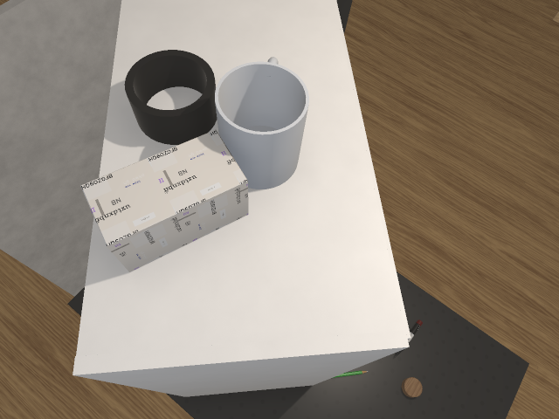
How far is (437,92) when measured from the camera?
7.750ft

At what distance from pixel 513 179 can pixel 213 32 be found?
2065 mm

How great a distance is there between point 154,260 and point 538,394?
1873mm

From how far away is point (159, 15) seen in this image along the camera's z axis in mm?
537

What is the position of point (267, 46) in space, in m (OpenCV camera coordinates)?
(-0.015, -0.211, 0.523)

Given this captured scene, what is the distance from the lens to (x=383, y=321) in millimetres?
375

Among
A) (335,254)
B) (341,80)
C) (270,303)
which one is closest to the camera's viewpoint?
(270,303)

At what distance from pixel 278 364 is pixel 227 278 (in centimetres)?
10.5

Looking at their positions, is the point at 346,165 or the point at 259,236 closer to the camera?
the point at 259,236

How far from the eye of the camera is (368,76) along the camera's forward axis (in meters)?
2.38

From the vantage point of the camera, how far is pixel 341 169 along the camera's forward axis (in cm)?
44.6

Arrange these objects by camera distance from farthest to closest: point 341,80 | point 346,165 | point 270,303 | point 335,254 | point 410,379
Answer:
1. point 410,379
2. point 341,80
3. point 346,165
4. point 335,254
5. point 270,303

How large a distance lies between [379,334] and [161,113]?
0.982ft

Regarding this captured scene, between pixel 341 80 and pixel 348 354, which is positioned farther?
pixel 341 80

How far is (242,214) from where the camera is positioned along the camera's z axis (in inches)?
15.97

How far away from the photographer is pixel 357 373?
3.113 feet

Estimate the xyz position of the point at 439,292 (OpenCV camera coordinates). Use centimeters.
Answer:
(72.3, 37.6, 182.1)

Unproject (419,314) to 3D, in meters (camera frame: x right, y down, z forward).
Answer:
(0.356, 0.268, 1.027)

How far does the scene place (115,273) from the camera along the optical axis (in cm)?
37.9

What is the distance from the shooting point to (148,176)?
0.35m

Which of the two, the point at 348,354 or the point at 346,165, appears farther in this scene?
the point at 346,165

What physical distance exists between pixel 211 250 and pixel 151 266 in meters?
0.06

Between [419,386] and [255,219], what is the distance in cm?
74.0
